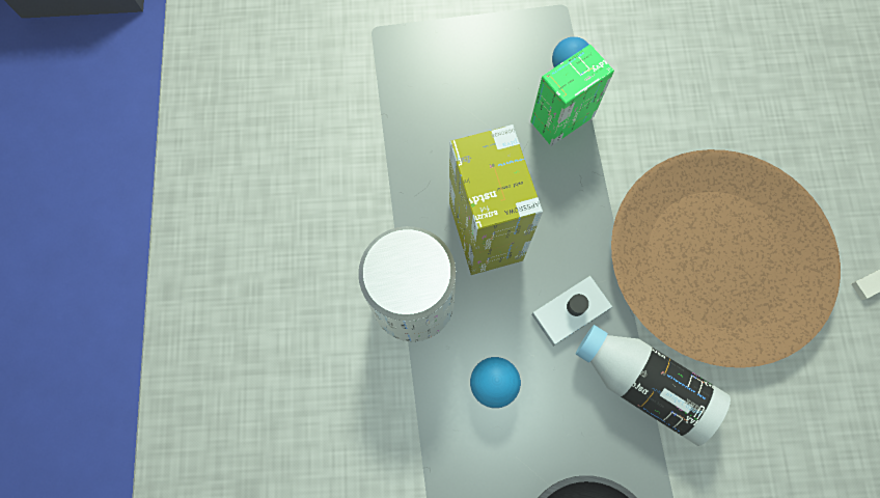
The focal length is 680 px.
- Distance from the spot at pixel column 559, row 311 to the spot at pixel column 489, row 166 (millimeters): 166
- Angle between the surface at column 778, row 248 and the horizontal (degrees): 0
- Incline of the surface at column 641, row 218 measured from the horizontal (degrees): 22
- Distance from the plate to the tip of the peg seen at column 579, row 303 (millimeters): 16
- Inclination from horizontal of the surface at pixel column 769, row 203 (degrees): 22
